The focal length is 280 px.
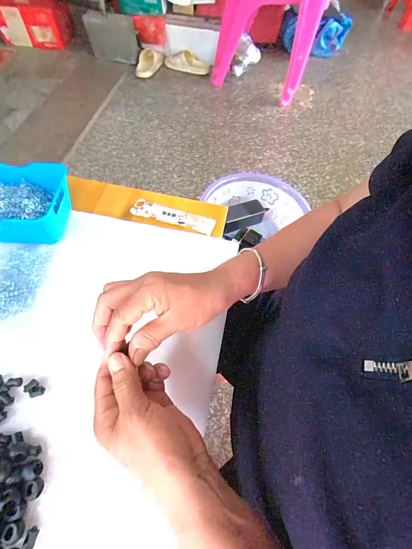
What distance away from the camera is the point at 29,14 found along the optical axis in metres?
1.443

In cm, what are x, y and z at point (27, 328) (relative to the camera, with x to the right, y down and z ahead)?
(-22.0, 6.6, 34.3)

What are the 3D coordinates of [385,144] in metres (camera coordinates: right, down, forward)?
(0.858, -0.623, 1.334)

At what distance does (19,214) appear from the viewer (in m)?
0.378

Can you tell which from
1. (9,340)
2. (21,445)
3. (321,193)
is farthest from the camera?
(321,193)

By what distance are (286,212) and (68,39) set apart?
174.9 cm

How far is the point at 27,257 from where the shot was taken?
1.260ft

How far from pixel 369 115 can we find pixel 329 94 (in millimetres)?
241

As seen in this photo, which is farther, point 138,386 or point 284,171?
point 284,171

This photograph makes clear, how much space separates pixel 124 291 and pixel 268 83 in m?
1.676

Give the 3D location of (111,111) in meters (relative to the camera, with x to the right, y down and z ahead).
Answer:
(-0.451, -0.777, 1.330)

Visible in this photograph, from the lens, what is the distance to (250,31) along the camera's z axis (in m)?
1.354

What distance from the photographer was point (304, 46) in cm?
145.8

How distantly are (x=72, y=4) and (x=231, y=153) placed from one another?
1024mm

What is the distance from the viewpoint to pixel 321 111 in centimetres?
144.0

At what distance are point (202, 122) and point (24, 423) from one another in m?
1.363

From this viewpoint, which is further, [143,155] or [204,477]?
[143,155]

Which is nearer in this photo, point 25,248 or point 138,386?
point 138,386

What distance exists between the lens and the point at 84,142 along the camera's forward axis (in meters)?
1.254

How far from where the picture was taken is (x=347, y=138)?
1356 mm

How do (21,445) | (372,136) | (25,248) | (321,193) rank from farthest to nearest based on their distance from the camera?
(372,136) → (321,193) → (25,248) → (21,445)

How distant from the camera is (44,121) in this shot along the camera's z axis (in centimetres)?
148.5

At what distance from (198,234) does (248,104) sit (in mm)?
1297
